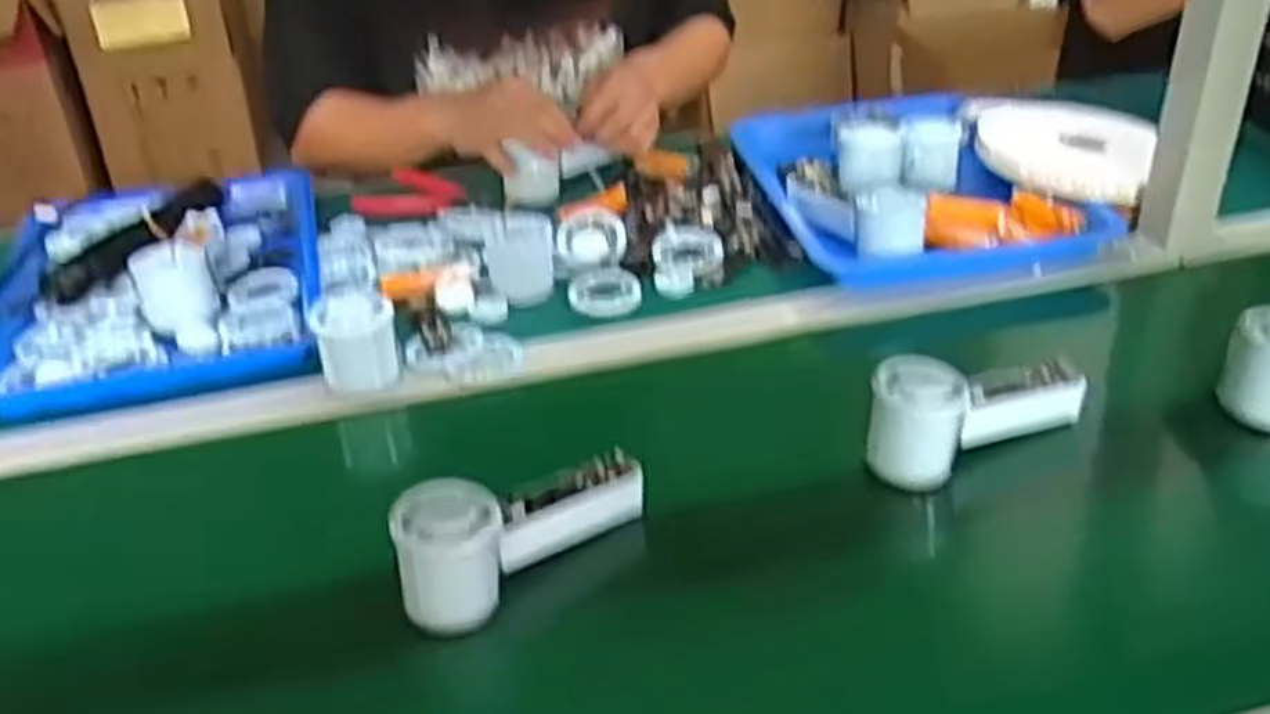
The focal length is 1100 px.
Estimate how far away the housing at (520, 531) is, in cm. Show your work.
Opposite edges: (394, 556), (643, 513)
True span ≈ 14.2 cm
Span in the image = sqrt((643 - 394)^2 + (556 - 513)^2) = 253 px
Distance = focal length * true span / span in the image = 1100 * 14.2 / 253 = 61.7 cm
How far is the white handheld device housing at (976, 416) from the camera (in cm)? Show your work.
Opposite edges: (868, 418), (1077, 423)
True span ≈ 13.2 cm
Span in the image = sqrt((1077 - 868)^2 + (423 - 418)^2) = 209 px
Distance = focal length * true span / span in the image = 1100 * 13.2 / 209 = 69.5 cm
